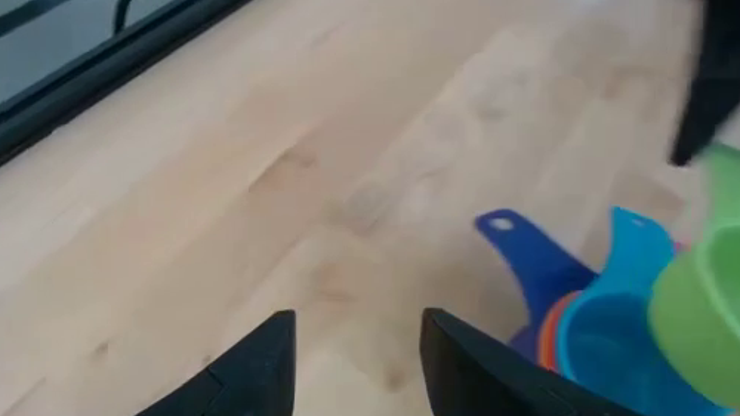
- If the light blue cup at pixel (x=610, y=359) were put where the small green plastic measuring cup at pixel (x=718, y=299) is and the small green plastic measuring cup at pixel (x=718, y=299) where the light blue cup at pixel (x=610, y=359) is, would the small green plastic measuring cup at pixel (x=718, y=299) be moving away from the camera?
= yes
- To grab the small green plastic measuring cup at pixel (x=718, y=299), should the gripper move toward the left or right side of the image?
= right
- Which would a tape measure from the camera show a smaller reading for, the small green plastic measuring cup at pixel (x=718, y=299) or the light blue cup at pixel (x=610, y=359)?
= the small green plastic measuring cup
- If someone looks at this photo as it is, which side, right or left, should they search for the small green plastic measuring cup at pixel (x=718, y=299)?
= right
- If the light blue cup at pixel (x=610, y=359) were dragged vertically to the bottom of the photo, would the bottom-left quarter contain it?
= no
